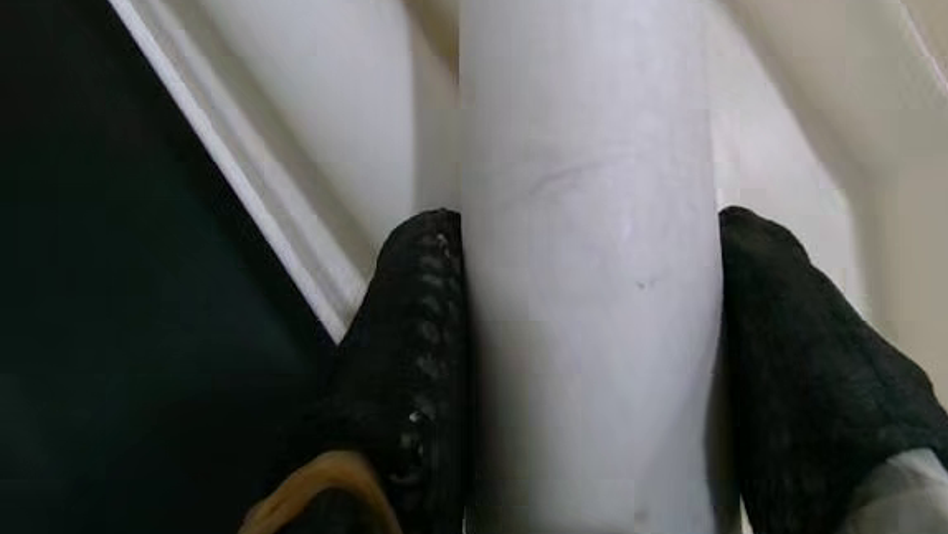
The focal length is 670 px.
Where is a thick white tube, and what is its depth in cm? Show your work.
Location: (588, 204)
Endpoints: (465, 226), (716, 221)
Span in pixels = √((716 - 465)² + (226 - 221)²) = 251 px
Real span ≈ 2.9 cm
Distance = focal length × real span / span in pixels = 670 × 2.9 / 251 = 7.7 cm
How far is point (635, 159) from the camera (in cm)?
7.2
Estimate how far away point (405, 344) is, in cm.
6.6
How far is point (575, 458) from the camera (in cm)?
6.8
